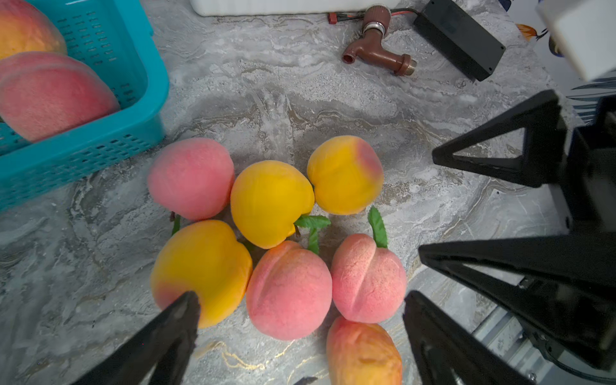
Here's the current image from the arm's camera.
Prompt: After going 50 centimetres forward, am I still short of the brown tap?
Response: Nope

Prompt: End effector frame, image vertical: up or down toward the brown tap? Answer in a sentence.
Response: Go up to aim at the brown tap.

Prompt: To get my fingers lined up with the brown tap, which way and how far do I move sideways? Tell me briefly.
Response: Just about 9.0 centimetres to the right.

